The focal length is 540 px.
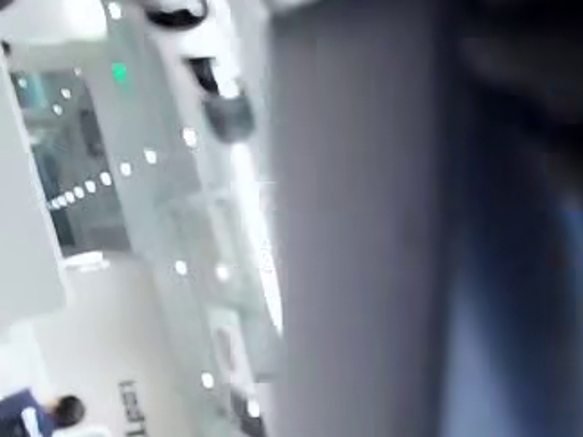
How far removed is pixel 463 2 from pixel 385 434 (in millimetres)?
60

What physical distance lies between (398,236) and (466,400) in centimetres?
2.6

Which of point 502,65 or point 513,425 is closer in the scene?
point 502,65

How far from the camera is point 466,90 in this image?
2.33 inches

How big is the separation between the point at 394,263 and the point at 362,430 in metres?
0.029

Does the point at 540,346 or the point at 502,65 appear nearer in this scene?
the point at 502,65

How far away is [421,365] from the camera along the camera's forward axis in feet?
0.240

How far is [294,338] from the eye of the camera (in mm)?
88

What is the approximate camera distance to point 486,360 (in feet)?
0.239

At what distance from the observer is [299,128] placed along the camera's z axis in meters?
0.081

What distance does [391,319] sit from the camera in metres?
0.075

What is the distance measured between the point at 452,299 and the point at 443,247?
10 mm

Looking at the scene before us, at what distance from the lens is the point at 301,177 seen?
80 millimetres

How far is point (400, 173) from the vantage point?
0.215 ft

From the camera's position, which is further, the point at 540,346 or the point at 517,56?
the point at 540,346

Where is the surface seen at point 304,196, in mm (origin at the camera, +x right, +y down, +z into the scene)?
(2, -3, 80)

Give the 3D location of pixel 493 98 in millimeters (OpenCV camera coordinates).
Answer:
(23, -14, 59)

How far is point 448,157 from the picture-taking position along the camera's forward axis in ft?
0.199

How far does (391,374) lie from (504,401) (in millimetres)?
18

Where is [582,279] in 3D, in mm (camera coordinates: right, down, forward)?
(44, 9, 76)

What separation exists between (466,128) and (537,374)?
4.2 cm
